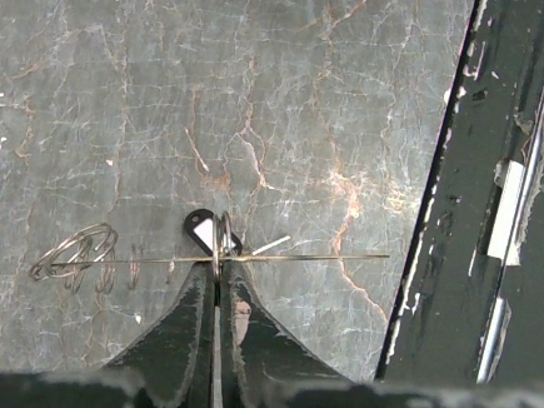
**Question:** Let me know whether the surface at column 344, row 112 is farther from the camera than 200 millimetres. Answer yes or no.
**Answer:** yes

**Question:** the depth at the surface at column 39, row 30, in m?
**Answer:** approximately 0.364 metres

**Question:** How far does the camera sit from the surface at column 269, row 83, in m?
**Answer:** approximately 0.380 metres

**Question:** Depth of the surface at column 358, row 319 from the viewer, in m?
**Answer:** approximately 0.366 metres

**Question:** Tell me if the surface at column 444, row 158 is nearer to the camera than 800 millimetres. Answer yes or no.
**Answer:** yes

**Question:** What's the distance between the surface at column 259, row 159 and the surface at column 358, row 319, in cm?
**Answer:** approximately 12.6 centimetres

